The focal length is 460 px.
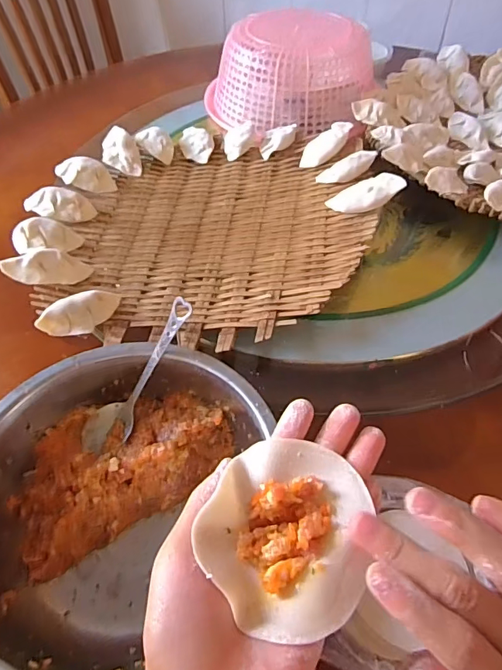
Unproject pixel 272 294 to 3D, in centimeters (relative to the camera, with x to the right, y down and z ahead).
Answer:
(2.1, -4.0, 44.7)

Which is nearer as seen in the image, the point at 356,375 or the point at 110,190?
the point at 356,375

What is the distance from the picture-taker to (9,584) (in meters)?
0.330

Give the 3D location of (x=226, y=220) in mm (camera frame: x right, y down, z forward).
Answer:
(-29, -135, 537)

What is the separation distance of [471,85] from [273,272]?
1.622ft

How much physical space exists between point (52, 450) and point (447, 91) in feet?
2.425

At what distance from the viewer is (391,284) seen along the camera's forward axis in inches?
19.18

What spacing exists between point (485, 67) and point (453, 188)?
331 mm

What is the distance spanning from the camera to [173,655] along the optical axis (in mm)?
174

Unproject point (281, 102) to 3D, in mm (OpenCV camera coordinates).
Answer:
(43, -324, 635)

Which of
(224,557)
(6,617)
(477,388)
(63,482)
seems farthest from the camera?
(477,388)

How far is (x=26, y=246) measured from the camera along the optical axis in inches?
19.03

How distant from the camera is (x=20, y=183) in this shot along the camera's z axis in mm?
695

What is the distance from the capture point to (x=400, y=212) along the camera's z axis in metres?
0.556

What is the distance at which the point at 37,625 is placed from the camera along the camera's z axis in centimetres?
31.0

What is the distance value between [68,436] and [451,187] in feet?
1.554

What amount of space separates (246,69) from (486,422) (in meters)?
0.548

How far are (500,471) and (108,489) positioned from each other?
0.335 meters

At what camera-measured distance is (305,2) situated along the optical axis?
1.244 metres

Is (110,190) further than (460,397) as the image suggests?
Yes

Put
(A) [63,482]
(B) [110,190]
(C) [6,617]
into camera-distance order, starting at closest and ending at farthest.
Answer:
(C) [6,617], (A) [63,482], (B) [110,190]

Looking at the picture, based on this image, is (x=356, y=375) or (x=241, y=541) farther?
(x=356, y=375)

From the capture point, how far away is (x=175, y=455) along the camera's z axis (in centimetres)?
37.4
